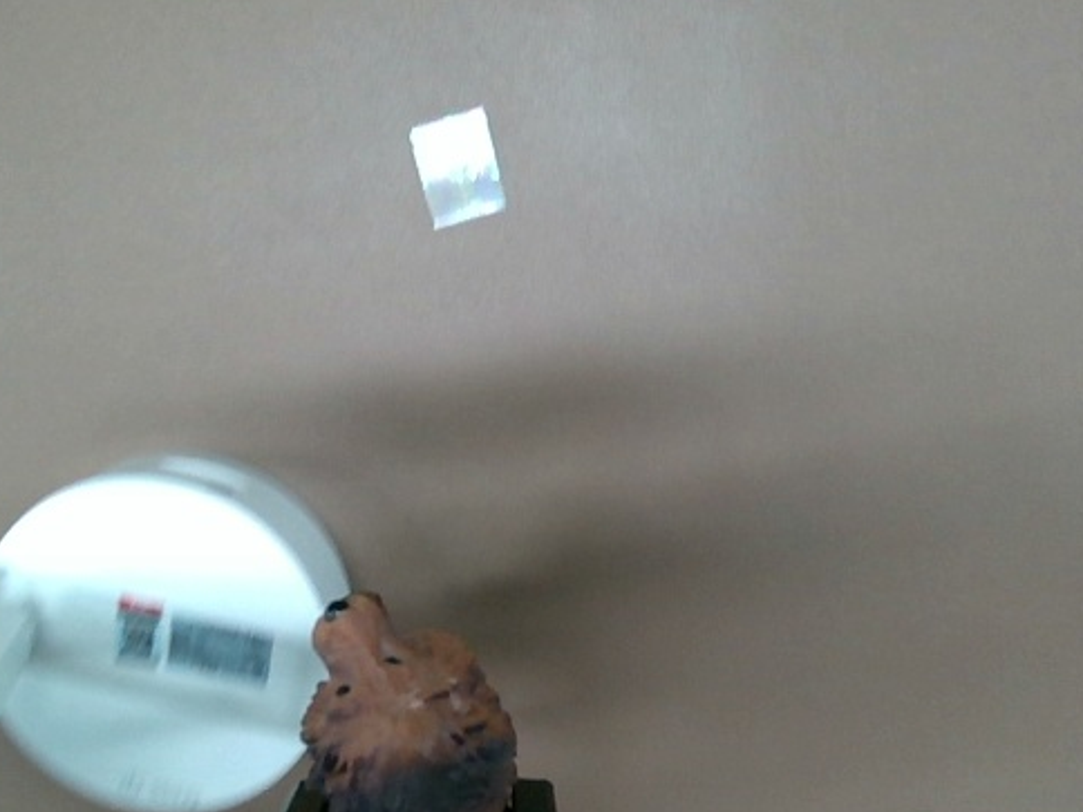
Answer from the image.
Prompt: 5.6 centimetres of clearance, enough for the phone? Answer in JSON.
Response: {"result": true}

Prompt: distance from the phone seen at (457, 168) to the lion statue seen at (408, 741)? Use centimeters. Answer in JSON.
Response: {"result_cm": 19}

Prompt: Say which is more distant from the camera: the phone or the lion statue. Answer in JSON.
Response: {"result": "phone"}

